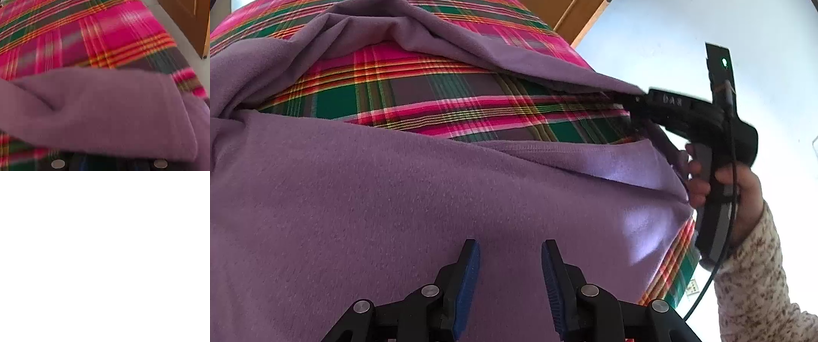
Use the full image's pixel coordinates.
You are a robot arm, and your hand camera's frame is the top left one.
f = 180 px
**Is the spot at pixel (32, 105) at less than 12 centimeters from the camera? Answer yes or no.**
no

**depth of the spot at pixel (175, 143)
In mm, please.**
98 millimeters

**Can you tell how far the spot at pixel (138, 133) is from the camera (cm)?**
10.8 centimeters

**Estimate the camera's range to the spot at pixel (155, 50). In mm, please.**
195 millimeters

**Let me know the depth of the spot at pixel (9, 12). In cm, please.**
41.9 centimeters

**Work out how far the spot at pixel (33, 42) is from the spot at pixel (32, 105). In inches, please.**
6.1 inches

